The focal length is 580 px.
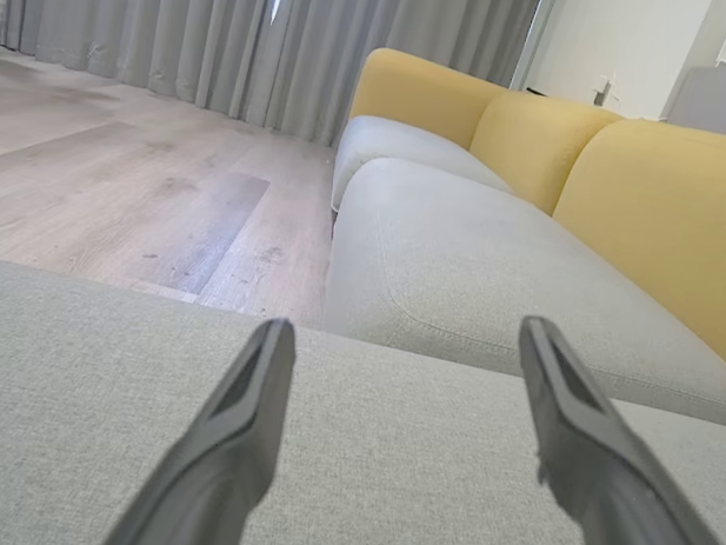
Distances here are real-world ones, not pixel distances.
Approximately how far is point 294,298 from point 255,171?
1.236m

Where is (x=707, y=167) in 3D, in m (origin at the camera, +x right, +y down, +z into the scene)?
(0.671, -0.205, 1.076)

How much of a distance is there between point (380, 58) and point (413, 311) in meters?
2.402

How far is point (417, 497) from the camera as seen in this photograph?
0.931ft

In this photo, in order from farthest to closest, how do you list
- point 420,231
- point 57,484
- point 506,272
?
point 420,231 > point 506,272 > point 57,484

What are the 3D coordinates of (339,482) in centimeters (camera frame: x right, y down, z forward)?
(-1.1, 10.4, 28.2)

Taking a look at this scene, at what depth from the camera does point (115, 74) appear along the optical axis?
3.524 metres

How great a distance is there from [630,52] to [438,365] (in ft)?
6.983

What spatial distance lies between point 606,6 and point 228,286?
2.120m

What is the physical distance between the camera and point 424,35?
350.1 cm

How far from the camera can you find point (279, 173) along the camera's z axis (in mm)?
2583

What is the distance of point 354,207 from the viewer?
124.6 cm

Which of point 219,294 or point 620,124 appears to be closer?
point 219,294

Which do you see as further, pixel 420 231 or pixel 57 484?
pixel 420 231

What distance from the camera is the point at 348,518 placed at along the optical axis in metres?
0.261

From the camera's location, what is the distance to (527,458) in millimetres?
344

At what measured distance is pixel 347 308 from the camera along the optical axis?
2.574ft

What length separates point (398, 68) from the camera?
9.111ft

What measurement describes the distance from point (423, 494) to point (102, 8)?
12.567 feet

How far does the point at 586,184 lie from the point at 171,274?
108.9 centimetres

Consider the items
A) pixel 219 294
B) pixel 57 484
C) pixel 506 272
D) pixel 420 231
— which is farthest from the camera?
pixel 219 294

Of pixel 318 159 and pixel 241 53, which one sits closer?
pixel 318 159

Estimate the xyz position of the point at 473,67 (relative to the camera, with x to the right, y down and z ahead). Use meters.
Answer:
(0.689, -1.270, 3.566)
